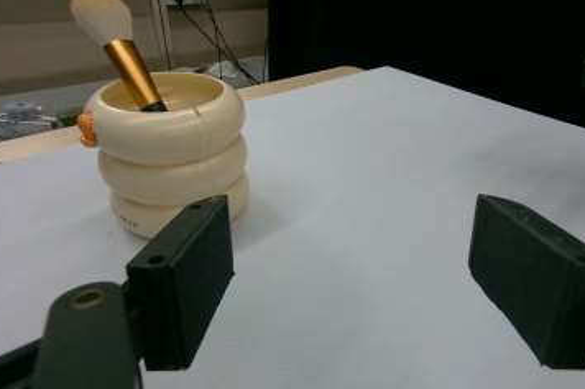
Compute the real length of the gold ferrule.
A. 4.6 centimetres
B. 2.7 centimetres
A
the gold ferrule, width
1.9 centimetres
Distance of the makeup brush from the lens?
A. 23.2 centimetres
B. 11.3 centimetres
A
